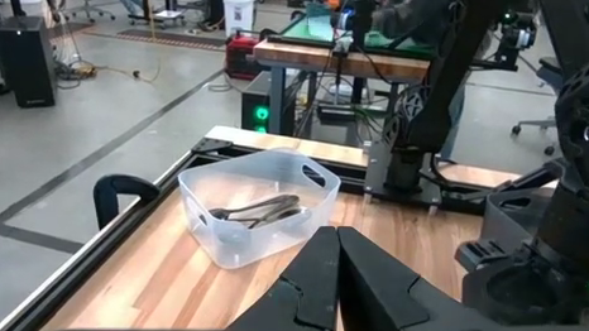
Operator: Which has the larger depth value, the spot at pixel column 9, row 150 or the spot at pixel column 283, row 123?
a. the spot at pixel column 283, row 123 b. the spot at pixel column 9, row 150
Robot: b. the spot at pixel column 9, row 150
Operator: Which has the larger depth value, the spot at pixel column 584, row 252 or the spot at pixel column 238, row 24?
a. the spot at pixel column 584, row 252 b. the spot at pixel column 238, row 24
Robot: b. the spot at pixel column 238, row 24
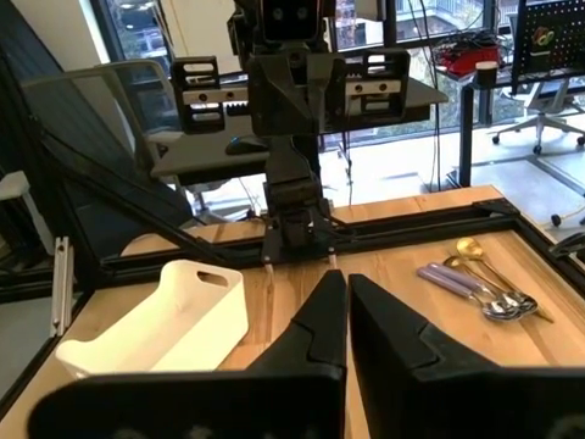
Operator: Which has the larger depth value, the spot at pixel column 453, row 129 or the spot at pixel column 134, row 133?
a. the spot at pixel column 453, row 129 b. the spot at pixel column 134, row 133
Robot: a. the spot at pixel column 453, row 129
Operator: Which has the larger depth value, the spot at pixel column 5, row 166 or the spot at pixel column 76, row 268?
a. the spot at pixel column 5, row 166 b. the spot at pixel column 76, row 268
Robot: a. the spot at pixel column 5, row 166
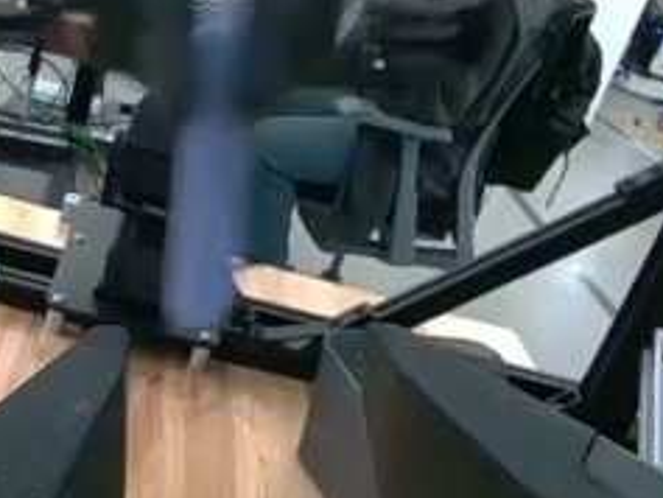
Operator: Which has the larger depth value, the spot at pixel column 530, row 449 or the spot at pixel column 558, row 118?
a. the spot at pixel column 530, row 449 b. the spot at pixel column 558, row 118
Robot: b. the spot at pixel column 558, row 118
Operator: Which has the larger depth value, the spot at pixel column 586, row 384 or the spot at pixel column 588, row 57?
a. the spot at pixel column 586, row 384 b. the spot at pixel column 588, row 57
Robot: b. the spot at pixel column 588, row 57
